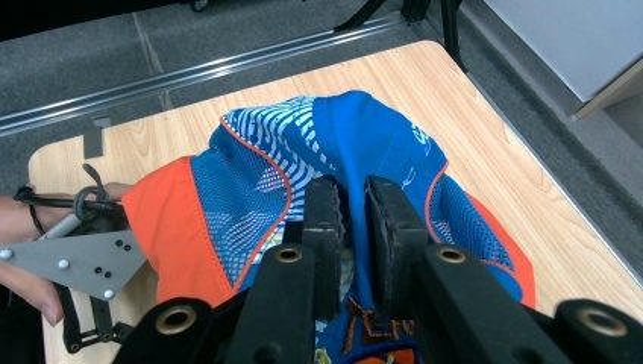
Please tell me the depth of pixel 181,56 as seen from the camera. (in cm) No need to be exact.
128 centimetres
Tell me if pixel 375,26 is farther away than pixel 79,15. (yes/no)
yes
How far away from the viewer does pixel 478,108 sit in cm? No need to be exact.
48 centimetres
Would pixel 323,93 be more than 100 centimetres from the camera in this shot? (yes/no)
no
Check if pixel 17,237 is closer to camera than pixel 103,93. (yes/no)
yes
